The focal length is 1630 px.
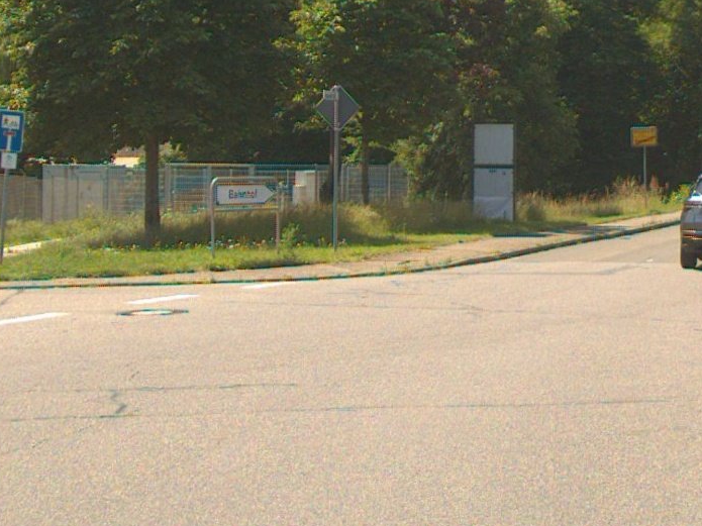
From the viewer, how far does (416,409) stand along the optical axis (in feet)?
33.3

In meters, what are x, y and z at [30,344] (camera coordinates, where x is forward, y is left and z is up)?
(14.26, 2.74, -0.66)

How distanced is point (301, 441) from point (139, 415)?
147 cm

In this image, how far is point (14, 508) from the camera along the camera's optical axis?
737 centimetres

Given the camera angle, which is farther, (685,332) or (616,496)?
(685,332)

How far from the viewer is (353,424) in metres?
9.50

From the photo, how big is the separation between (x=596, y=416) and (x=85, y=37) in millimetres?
24136

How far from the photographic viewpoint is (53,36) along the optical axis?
32.7 meters

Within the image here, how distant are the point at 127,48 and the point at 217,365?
20.6 m

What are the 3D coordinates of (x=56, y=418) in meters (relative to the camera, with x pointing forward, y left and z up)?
(9.87, 1.74, -0.87)

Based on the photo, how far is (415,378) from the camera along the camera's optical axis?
459 inches

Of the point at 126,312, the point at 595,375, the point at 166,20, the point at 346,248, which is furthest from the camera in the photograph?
the point at 166,20

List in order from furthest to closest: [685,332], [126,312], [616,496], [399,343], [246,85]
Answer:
[246,85] → [126,312] → [685,332] → [399,343] → [616,496]

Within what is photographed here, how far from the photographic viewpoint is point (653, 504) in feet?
23.9

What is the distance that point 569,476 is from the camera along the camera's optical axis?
26.3 ft

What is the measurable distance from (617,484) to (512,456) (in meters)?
0.94

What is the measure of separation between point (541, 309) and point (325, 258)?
33.7 feet

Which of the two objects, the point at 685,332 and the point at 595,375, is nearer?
the point at 595,375

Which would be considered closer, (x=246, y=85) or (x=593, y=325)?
(x=593, y=325)

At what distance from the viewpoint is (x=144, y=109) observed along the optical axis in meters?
32.4

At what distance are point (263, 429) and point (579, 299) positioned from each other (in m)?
10.2

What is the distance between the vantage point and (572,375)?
11.8 metres

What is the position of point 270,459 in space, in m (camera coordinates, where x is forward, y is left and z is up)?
(8.48, 0.41, -0.96)
